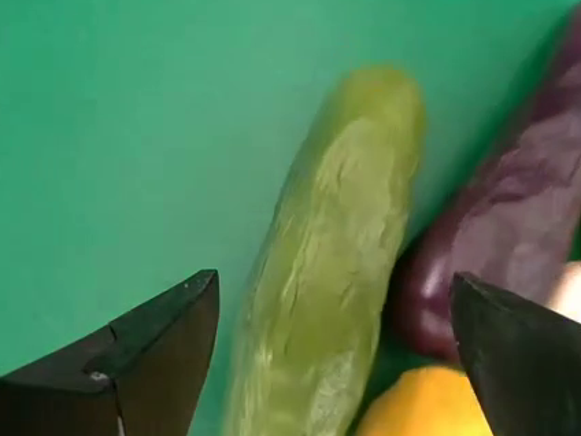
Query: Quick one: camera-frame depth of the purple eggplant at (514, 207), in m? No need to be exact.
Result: Maybe 0.14 m.
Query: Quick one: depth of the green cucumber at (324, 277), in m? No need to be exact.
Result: Maybe 0.12 m.
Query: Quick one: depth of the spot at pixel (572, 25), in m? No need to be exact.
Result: Maybe 0.17 m.
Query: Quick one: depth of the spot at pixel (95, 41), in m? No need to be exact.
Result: Maybe 0.18 m.
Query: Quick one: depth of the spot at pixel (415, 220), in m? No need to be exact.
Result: Maybe 0.17 m.
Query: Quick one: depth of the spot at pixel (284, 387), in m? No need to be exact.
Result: Maybe 0.12 m.
